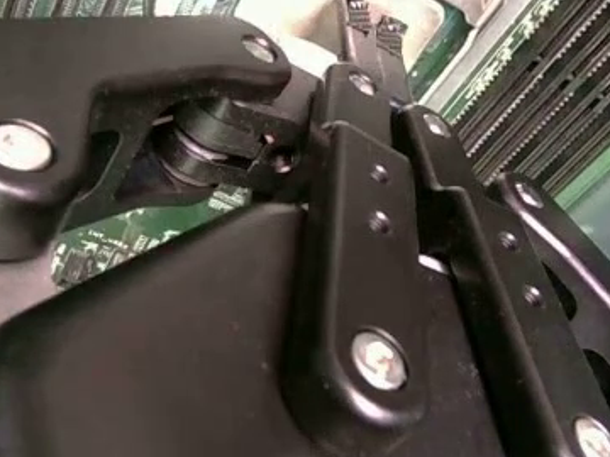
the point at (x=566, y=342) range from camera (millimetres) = 90
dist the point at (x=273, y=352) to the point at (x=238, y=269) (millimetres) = 12
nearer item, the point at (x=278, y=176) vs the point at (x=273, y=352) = point at (x=273, y=352)
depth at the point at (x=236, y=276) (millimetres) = 79
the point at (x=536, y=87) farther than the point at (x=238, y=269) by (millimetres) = 86
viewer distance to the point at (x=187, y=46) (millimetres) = 107
